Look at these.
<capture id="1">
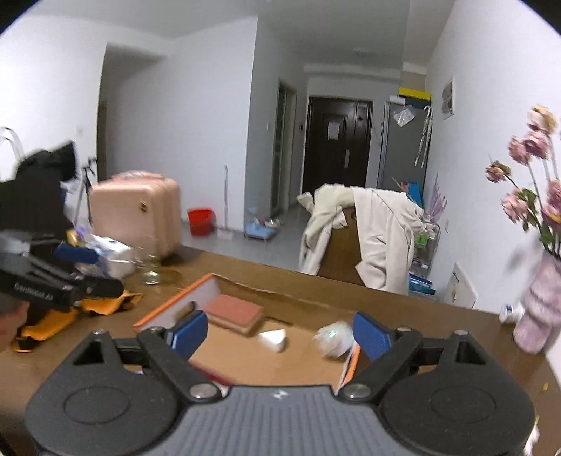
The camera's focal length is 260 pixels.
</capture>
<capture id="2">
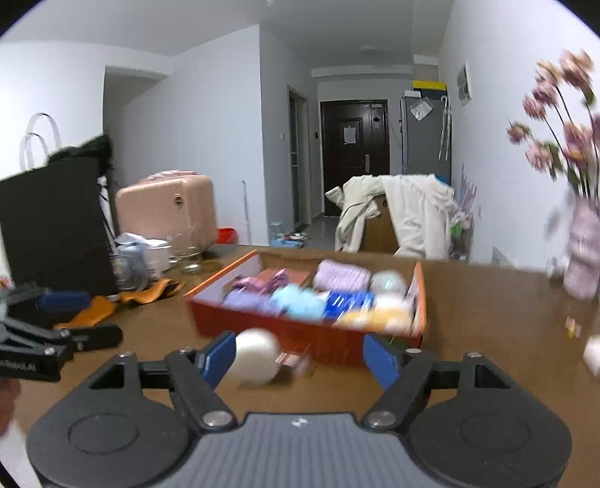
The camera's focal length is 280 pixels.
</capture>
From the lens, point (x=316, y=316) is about 0.40 m away.
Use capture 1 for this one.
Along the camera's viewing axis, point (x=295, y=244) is 3.02 m out.
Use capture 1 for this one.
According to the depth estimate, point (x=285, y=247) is 2.91 m from the camera.
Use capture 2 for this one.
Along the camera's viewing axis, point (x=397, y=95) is 3.77 m out.
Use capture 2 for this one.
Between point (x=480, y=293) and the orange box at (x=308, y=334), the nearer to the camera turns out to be the orange box at (x=308, y=334).
